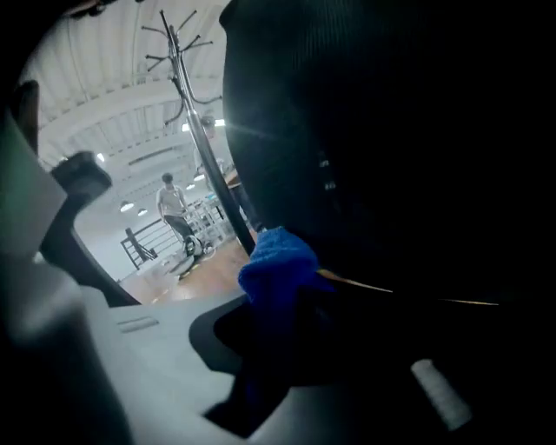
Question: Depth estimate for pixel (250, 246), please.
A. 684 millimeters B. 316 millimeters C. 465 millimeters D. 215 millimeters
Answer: C

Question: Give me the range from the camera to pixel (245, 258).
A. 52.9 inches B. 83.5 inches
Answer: A

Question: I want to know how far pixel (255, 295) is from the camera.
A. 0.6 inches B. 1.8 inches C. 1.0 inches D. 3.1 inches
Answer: D

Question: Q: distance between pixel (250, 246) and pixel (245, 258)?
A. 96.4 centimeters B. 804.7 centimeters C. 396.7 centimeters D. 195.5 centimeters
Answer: A

